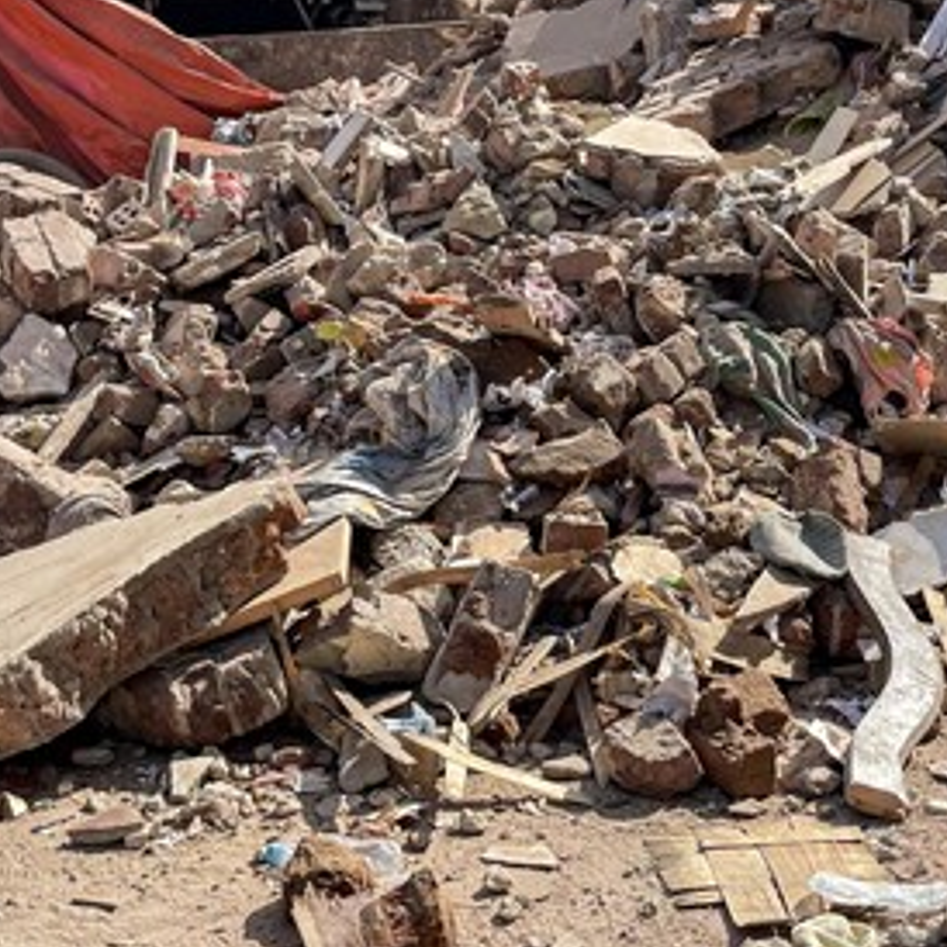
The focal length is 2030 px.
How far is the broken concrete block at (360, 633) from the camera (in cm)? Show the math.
Edges: (299, 641), (438, 641)
Actual span ≈ 34.2 cm
Span in the image = 438 - 299 = 139 px
Distance from the camera = focal length × actual span / span in the image = 2030 × 34.2 / 139 = 499.5 cm
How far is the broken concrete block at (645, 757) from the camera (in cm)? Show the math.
Edges: (598, 756), (698, 756)
Actual span ≈ 22.5 cm
Span in the image = 698 - 598 = 100 px
Distance from the camera = focal length × actual span / span in the image = 2030 × 22.5 / 100 = 456.8 cm
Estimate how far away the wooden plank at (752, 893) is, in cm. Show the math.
Edges: (730, 847), (764, 927)
Actual span ≈ 17.7 cm
Span in the image = √((764 - 730)² + (927 - 847)²) = 87 px
Distance from the camera = focal length × actual span / span in the image = 2030 × 17.7 / 87 = 413.0 cm
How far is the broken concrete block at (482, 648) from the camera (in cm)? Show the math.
Edges: (519, 566), (453, 711)
Actual span ≈ 38.9 cm
Span in the image = √((519 - 453)² + (711 - 566)²) = 159 px
Distance from the camera = focal length × actual span / span in the image = 2030 × 38.9 / 159 = 496.6 cm
